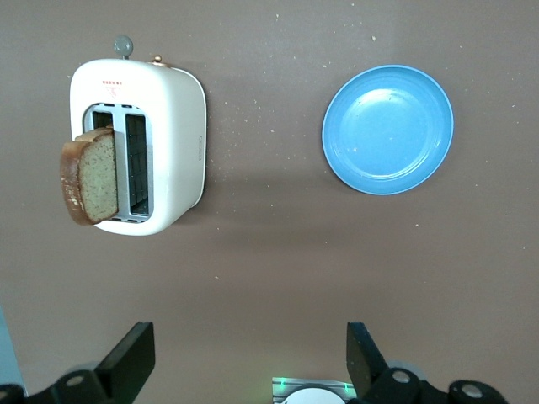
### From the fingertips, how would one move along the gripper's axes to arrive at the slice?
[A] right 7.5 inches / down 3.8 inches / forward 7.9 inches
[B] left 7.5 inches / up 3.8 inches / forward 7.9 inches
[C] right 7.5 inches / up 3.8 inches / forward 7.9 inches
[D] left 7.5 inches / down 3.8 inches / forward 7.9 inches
[B] left 7.5 inches / up 3.8 inches / forward 7.9 inches

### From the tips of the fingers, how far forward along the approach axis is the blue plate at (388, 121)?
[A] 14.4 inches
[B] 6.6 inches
[A] 14.4 inches

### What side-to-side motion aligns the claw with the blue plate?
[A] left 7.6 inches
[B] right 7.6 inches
[B] right 7.6 inches

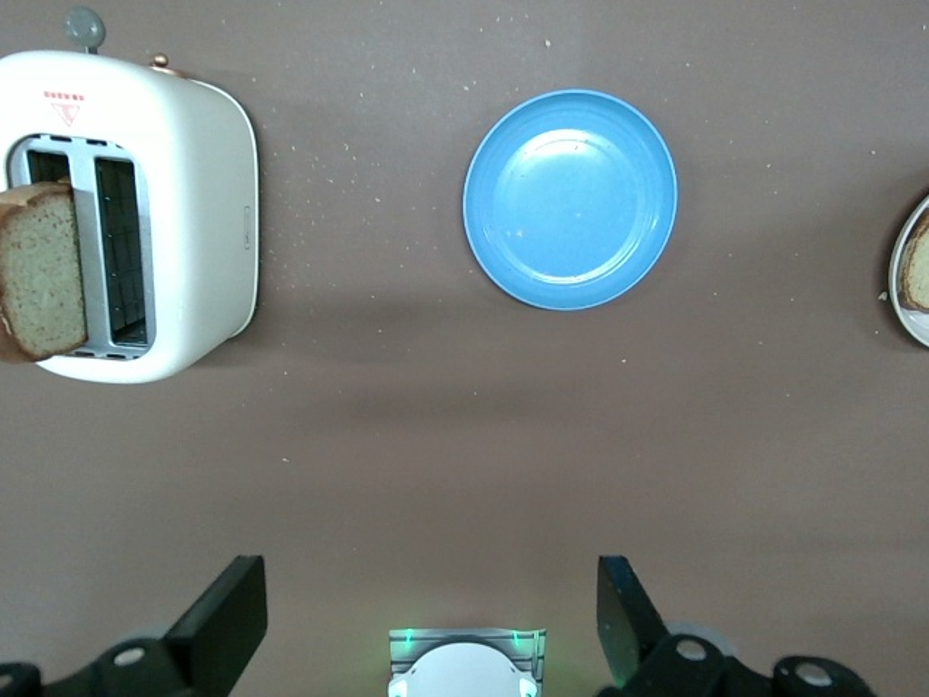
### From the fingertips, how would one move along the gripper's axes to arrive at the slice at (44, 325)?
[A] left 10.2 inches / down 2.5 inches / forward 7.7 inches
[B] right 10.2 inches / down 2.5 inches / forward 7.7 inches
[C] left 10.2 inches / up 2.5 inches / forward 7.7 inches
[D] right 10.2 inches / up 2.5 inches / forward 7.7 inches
[C] left 10.2 inches / up 2.5 inches / forward 7.7 inches

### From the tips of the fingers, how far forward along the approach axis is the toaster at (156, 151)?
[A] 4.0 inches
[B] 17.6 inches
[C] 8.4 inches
[C] 8.4 inches

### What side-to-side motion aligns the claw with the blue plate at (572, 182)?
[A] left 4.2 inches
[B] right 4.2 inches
[B] right 4.2 inches

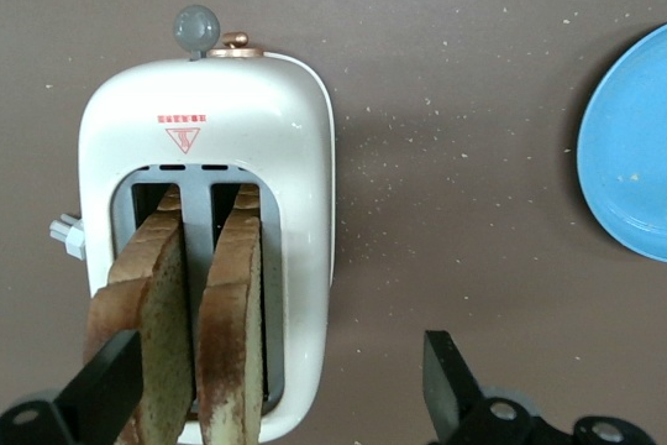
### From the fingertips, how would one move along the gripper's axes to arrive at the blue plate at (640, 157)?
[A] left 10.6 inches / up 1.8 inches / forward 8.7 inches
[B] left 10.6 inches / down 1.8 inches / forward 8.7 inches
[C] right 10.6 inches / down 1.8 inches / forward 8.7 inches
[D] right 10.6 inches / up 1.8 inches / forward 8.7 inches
[D] right 10.6 inches / up 1.8 inches / forward 8.7 inches

